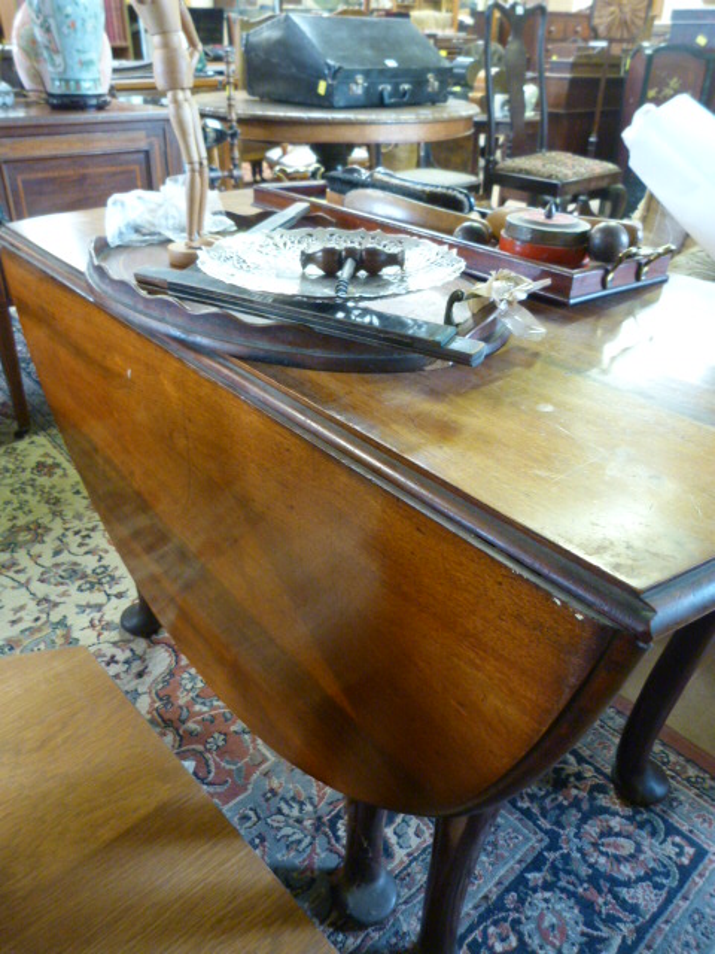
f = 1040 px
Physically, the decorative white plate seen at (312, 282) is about 0.32 m in length.
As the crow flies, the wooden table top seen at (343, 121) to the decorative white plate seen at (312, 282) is 1.78 m.
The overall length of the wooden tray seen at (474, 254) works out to 0.55 m.
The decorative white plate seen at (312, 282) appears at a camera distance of 1.22 m.
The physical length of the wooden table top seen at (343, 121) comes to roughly 0.75 m.
